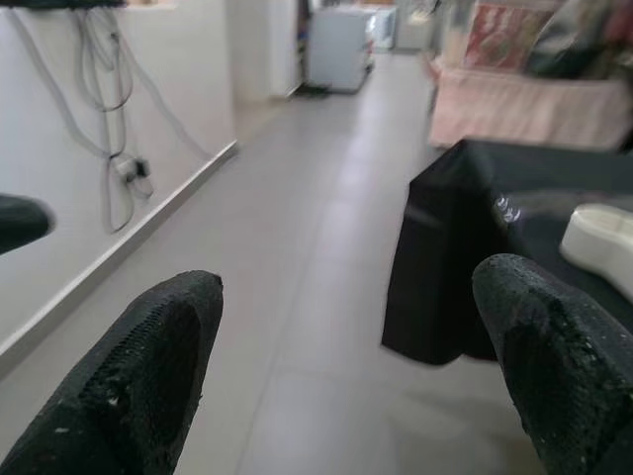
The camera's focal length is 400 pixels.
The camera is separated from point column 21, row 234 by 7.2 inches.
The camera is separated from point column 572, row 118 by 40.4 inches.
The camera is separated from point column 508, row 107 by 41.2 inches.
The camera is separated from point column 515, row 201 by 17.0 inches.
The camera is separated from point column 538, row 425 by 2.9 inches.
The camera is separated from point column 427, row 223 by 23.3 inches.
